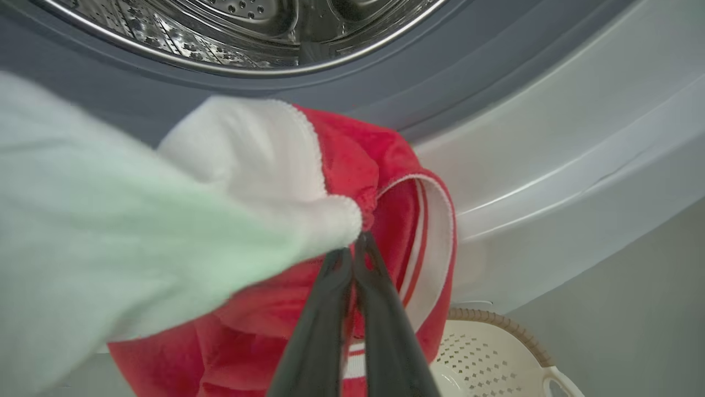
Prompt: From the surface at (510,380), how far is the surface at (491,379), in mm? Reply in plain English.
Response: Measured in 3D, the distance from the surface at (510,380) to the surface at (491,379) is 28 millimeters.

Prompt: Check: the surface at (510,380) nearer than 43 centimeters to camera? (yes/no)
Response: Yes.

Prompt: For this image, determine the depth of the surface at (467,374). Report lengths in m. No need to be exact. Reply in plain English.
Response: The depth of the surface at (467,374) is 0.33 meters.

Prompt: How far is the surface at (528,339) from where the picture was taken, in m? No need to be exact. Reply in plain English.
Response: The surface at (528,339) has a depth from the camera of 0.27 meters.

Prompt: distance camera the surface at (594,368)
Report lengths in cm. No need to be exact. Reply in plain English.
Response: Seen from the camera, the surface at (594,368) lies at a depth of 39 centimeters.

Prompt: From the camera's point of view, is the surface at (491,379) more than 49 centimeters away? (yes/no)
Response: No.

